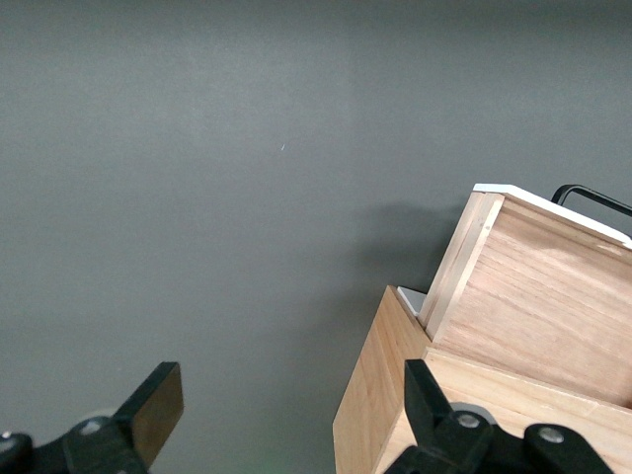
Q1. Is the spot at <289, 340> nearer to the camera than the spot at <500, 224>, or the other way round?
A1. The spot at <500, 224>.

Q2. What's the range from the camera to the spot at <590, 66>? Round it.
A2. Roughly 52 cm.

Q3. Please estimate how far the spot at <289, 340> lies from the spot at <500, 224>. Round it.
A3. Roughly 35 cm.

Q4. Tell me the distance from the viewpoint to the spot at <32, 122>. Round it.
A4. Roughly 52 cm.

